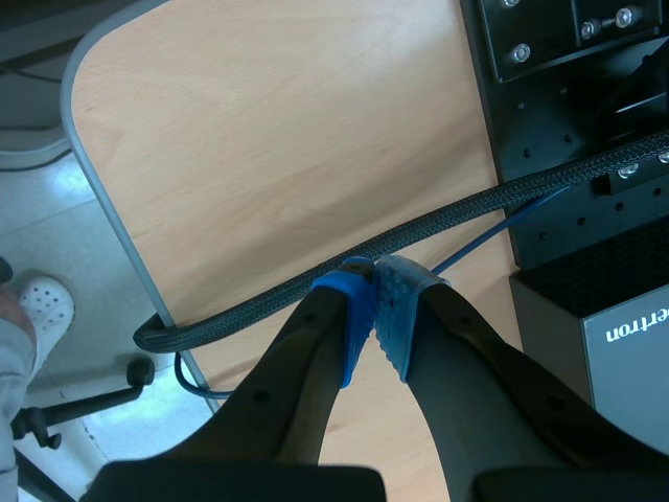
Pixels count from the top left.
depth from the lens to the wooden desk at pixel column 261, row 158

Its depth is about 25.2 centimetres.

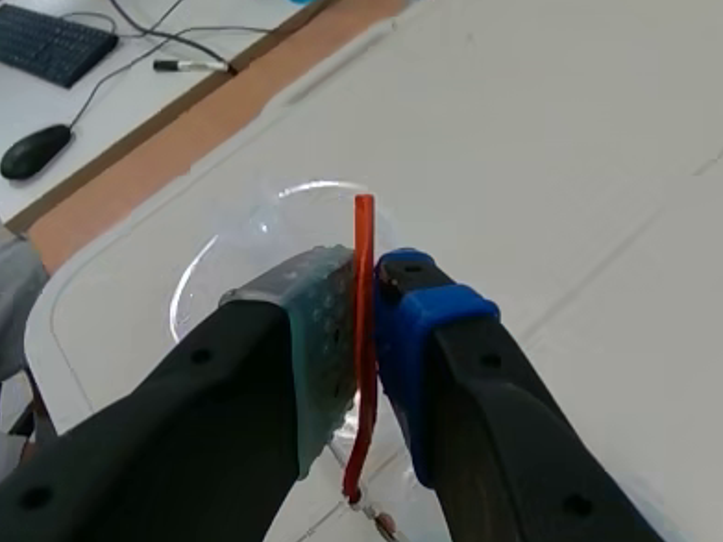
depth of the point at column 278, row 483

Its depth is about 10.3 centimetres.

